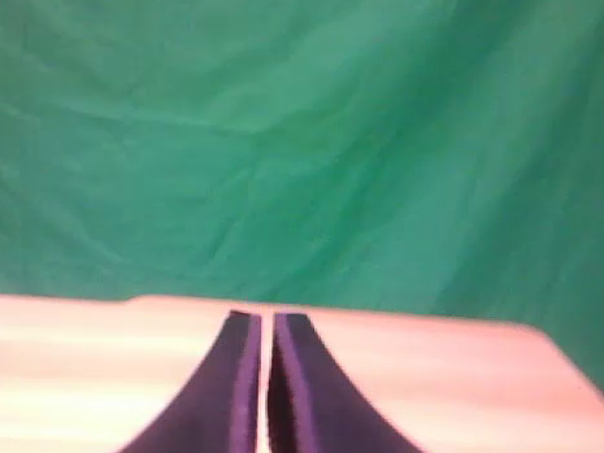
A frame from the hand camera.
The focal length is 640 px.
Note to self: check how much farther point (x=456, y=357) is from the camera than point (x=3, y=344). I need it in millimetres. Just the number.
110

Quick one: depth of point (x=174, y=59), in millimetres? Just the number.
893

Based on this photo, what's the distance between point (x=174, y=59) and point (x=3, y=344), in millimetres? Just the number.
449

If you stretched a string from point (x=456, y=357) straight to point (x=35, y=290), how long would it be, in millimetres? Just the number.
654

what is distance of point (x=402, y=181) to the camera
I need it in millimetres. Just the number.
972

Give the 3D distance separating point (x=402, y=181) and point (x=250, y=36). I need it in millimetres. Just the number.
309

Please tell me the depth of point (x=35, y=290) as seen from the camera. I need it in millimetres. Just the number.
1007

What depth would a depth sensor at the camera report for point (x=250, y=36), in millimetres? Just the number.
888

